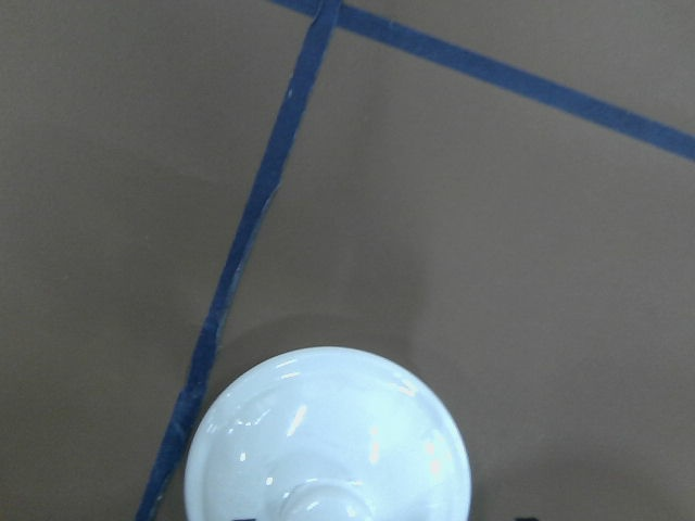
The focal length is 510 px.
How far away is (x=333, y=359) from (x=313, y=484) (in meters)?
0.047

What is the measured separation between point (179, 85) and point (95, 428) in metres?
0.140

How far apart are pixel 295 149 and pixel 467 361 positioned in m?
0.109

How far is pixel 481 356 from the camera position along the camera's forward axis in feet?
0.667

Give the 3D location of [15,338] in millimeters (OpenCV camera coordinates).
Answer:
(-131, 30, 199)

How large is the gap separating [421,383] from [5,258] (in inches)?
6.72

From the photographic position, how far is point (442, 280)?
202 millimetres

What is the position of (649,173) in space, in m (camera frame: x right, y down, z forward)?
(0.122, -0.037, 0.203)

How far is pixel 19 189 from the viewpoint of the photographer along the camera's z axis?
198mm

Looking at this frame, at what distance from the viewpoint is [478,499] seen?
0.204m

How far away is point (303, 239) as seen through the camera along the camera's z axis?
0.201 m

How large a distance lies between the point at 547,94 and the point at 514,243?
0.199 feet

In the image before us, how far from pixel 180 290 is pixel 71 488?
0.091m

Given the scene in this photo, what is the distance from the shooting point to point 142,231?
0.654 ft

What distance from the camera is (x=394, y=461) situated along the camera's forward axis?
19.2 centimetres

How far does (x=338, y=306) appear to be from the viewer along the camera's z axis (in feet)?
0.661

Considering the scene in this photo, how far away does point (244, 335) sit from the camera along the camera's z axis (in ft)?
0.659

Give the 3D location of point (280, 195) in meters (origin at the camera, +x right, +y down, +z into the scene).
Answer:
(-0.027, -0.027, 0.200)
